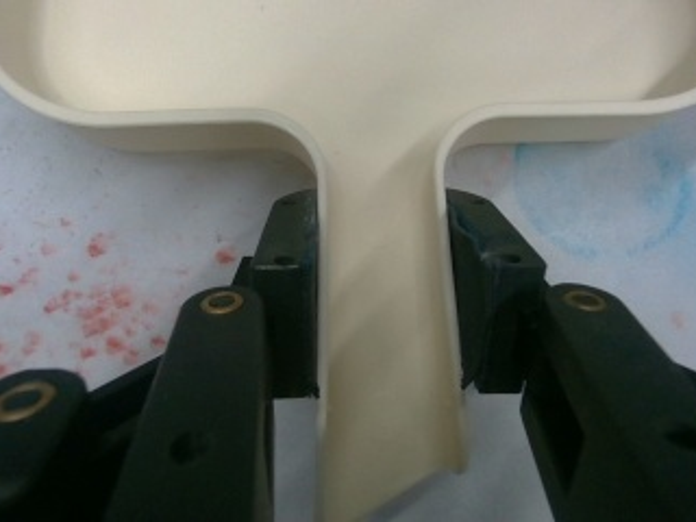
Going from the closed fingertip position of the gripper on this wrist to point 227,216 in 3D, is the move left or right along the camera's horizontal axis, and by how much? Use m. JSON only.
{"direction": "left", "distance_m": 0.037}

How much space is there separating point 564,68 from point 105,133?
0.105 metres

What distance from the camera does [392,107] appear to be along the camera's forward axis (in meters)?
0.111

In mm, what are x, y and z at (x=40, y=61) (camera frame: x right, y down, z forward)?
(-70, -45, 108)

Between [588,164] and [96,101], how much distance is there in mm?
121

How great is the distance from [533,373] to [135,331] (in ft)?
0.301

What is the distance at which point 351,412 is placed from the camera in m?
0.094

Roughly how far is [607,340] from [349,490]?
0.056m

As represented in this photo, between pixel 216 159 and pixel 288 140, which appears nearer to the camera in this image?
pixel 288 140

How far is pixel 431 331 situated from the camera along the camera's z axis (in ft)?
0.320

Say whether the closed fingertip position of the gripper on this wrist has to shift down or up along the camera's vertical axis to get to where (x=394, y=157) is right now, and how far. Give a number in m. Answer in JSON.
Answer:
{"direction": "up", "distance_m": 0.019}

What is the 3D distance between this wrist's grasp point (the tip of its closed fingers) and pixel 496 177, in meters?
0.038

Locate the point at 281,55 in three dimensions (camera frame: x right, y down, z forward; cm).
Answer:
(-1.6, -5.0, 11.4)

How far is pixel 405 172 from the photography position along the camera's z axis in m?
0.107

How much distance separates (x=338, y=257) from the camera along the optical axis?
0.103m

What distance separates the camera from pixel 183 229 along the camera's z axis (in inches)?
4.70

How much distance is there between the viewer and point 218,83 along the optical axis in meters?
0.113

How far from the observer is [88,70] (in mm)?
111

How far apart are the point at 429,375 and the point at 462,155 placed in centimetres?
5.3

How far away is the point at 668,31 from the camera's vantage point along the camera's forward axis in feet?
0.372

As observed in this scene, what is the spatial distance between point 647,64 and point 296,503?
0.134 metres

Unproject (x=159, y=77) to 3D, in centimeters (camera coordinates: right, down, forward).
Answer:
(-4.5, -4.4, 11.2)

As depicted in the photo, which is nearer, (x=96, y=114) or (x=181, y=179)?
(x=96, y=114)

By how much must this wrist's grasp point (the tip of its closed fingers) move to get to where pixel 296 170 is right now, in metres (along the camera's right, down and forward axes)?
(-0.018, -0.017, 0.003)

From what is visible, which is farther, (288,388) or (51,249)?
(51,249)
